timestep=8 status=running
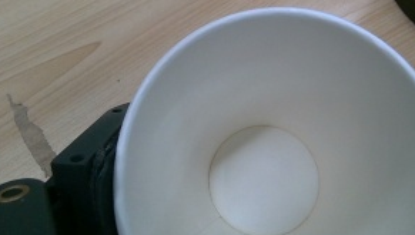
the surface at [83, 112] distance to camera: 6.5 inches
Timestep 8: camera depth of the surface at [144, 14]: 7.2 inches
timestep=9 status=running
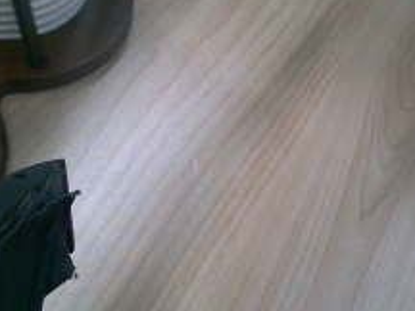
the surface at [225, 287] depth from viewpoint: 6.5 inches
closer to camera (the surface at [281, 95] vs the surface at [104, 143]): the surface at [104, 143]
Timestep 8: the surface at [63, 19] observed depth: 7.1 inches
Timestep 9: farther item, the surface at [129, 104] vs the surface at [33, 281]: the surface at [129, 104]
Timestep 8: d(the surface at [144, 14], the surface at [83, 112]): 2.6 inches
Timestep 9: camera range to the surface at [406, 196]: 8.1 inches
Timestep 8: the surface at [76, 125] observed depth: 6.5 inches
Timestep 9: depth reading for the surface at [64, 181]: 3.7 inches
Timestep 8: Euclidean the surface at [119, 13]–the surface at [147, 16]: 0.6 inches
